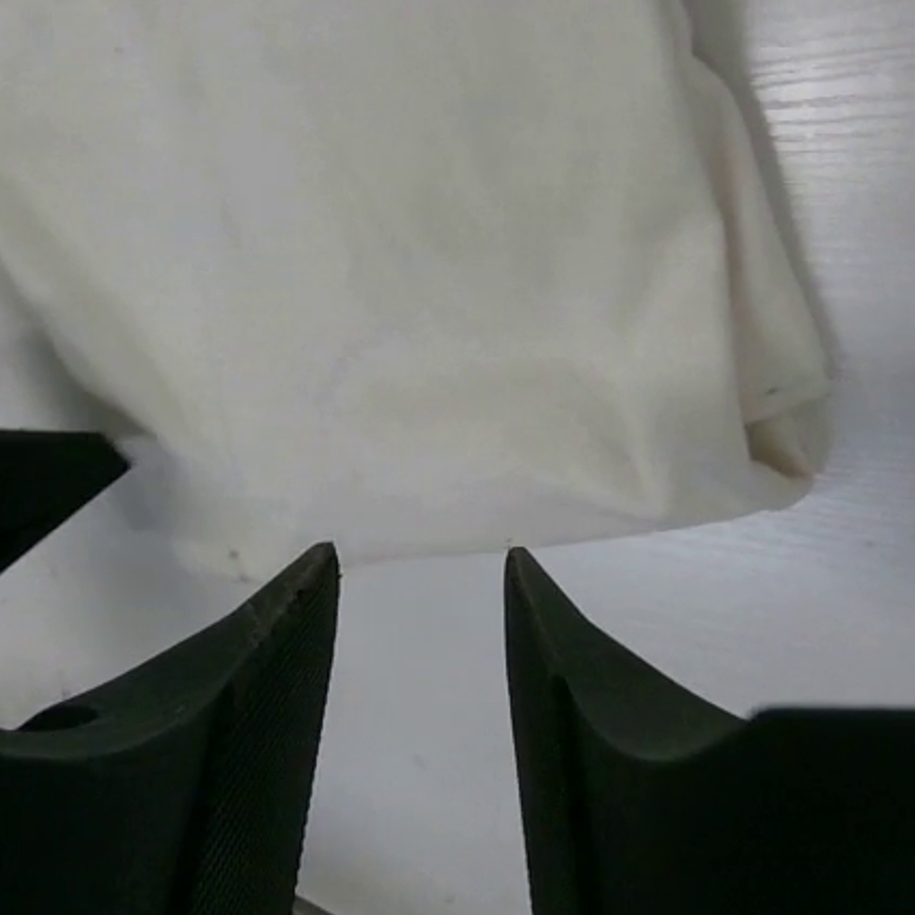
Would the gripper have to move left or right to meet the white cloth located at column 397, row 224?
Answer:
Left
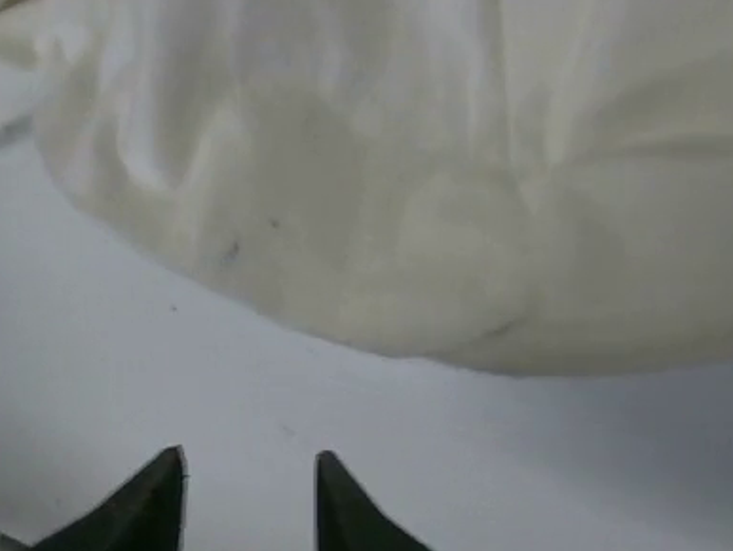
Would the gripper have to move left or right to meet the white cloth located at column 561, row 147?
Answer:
Right
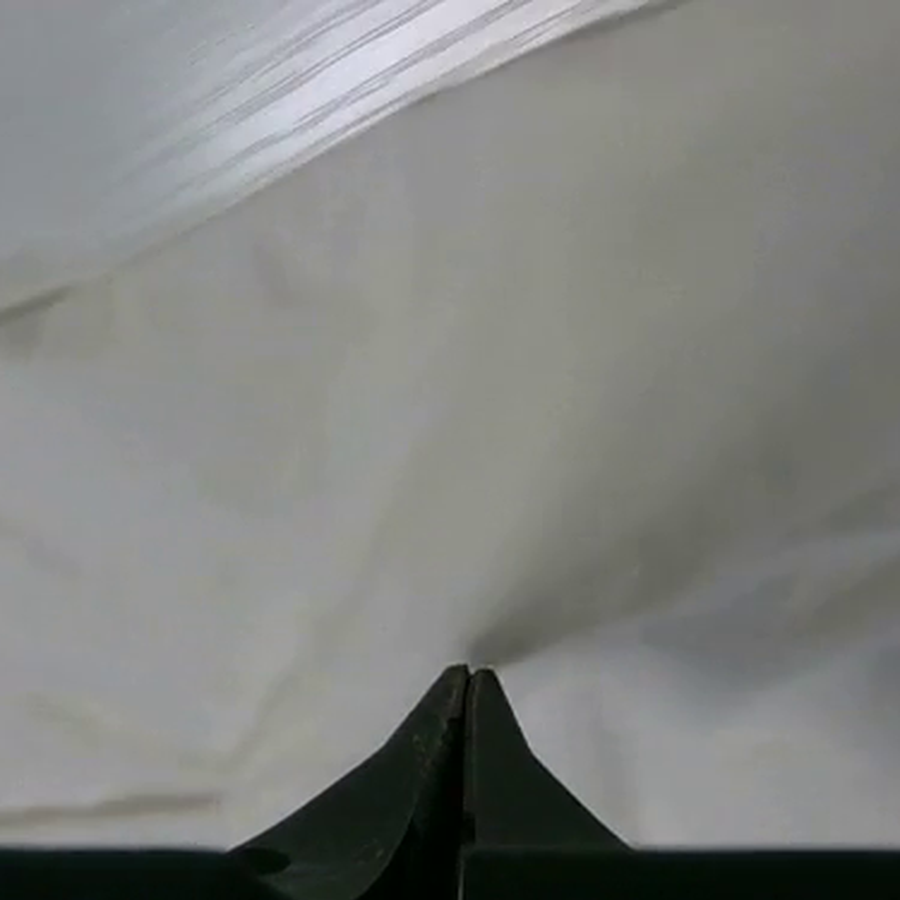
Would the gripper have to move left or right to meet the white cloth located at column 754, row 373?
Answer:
Right
